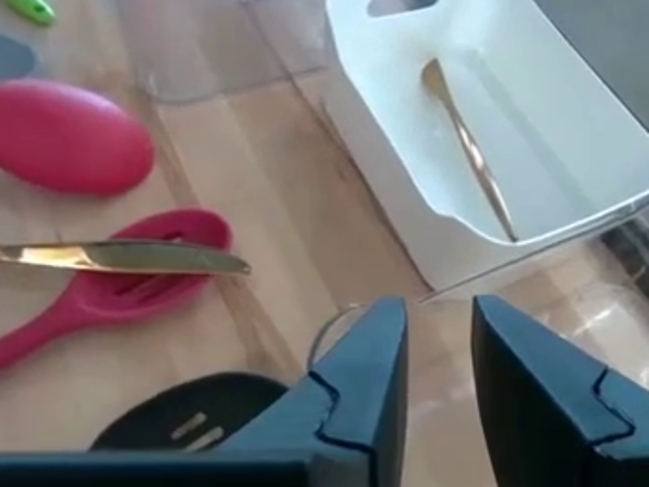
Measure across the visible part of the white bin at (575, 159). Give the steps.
Actual size ≈ 15.1 cm
Edges: (361, 167), (569, 46)
Size in pixels = √((569 - 361)² + (167 - 46)²) = 241 px
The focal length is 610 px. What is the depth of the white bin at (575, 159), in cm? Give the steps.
Distance = focal length · actual size / size in pixels = 610 · 15.1 / 241 = 38.2 cm
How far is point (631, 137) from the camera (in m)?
0.352
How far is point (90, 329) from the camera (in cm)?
30.4
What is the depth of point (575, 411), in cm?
6.6
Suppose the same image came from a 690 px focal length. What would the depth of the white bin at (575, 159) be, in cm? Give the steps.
Distance = focal length · actual size / size in pixels = 690 · 15.1 / 241 = 43.2 cm
